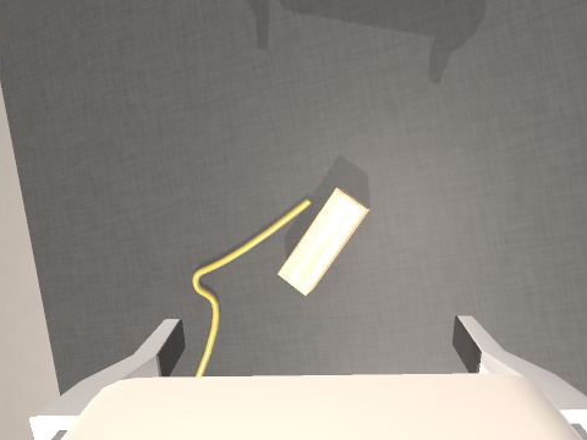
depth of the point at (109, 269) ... 319 mm
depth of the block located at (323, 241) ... 238 mm
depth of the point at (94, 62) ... 317 mm
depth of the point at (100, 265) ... 322 mm
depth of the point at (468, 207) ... 231 mm
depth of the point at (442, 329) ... 238 mm
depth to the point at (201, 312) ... 293 mm
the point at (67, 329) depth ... 334 mm
